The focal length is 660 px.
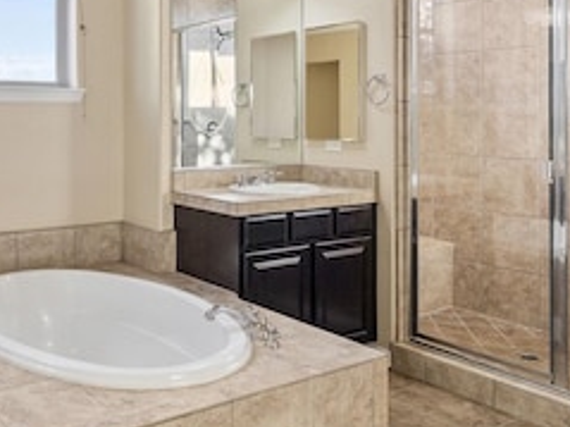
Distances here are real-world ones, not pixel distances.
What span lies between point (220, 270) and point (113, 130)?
100 centimetres

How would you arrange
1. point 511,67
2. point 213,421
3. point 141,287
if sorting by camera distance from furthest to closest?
point 511,67 > point 141,287 > point 213,421

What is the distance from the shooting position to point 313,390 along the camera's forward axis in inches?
87.1

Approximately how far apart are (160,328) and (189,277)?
1.82 ft

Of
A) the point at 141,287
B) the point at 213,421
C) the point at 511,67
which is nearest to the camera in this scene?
the point at 213,421

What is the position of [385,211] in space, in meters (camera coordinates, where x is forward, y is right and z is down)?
(3.78, 0.50, -0.03)

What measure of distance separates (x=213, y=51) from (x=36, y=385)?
2.23 metres

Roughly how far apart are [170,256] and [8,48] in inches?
53.9

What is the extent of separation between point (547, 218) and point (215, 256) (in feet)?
5.25

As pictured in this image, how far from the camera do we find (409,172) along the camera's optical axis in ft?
12.3

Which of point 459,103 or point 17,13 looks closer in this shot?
point 17,13

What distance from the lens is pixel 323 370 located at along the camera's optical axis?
7.41 ft

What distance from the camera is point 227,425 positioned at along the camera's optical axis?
1987 mm

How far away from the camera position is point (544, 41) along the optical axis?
11.0 ft

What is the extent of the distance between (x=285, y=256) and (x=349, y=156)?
0.84 m

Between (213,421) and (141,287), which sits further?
(141,287)

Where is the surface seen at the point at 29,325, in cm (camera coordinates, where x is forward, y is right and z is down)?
(292, -117, 51)

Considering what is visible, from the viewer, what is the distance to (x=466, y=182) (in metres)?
3.81

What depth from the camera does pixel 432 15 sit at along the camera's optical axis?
362 cm

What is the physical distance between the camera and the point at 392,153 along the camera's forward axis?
12.1 ft

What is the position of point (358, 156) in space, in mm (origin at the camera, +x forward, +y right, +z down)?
(3887, 382, -338)

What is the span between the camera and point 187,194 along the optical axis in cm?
340

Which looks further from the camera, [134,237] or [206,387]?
[134,237]
